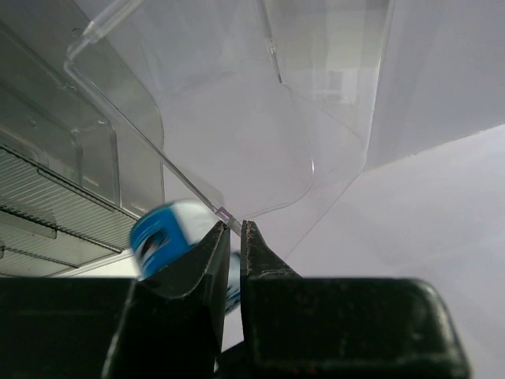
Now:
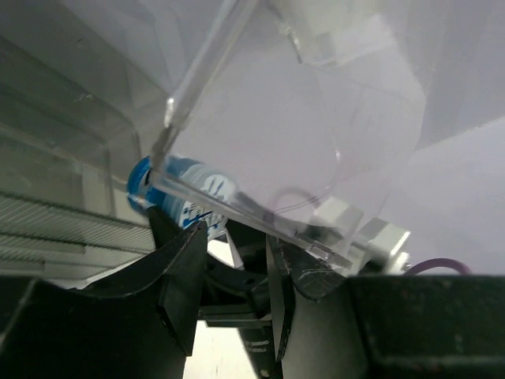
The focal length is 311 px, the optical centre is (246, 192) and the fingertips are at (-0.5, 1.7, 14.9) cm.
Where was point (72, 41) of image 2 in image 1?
[66, 29]
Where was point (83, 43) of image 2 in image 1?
[77, 32]
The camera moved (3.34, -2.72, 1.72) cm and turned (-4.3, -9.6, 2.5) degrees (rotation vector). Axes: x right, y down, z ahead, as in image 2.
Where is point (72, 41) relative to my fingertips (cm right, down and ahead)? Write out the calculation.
Match in image 1: (66, 29)
Lens distortion: small
Corrected for the turn = (66, 29) rotated by (4.3, 9.6, -2.5) degrees = (117, 19)
Parallax in x = 117 - 72 = 45 px
Pixels from centre = 117 - 246 = -129 px
Depth = (focal length * move right - pixels from centre * move ahead) / parallax = (311 * 3.34 - (-129) * 1.72) / 45 = (1038.74 - (-221.88)) / 45 = 1260.62 / 45 = 28.0 cm
Right of the camera: about -15.9 cm
Down from the camera: about -13.8 cm
Offset = (right, down, depth) - fingertips = (-15.9, -13.8, 28.0) - (-0.5, 1.7, 14.9) = (-15.4, -15.5, 13.1) cm
If I closed now, would that point be between the fingertips? no
